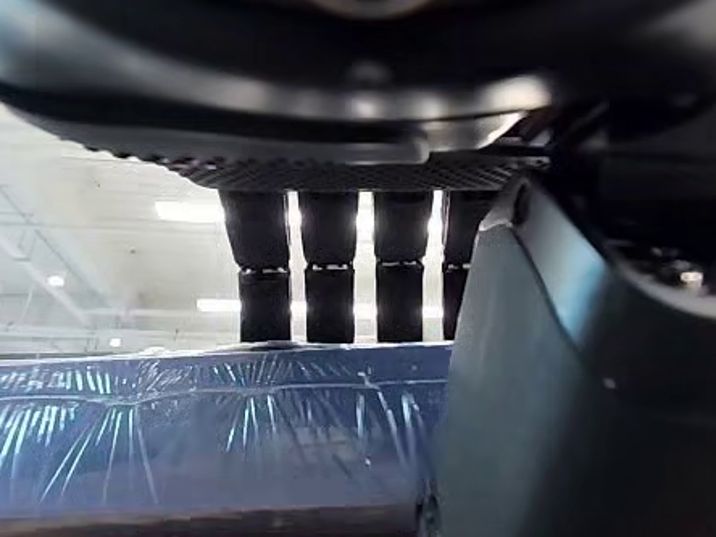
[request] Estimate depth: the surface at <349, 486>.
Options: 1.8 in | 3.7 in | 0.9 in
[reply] 3.7 in
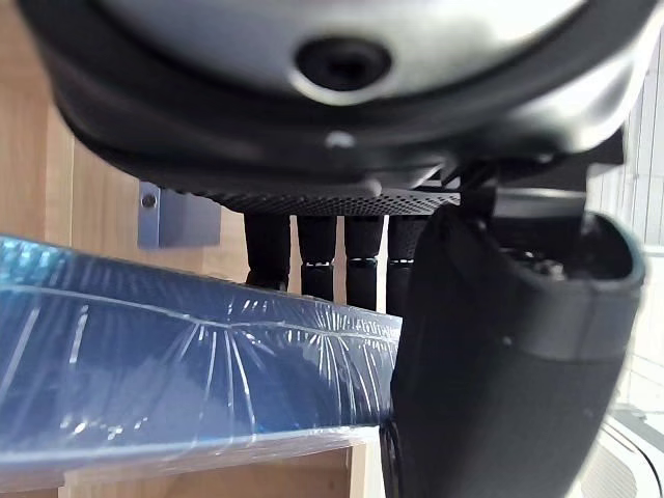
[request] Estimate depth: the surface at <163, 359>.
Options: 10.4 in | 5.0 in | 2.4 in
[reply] 2.4 in
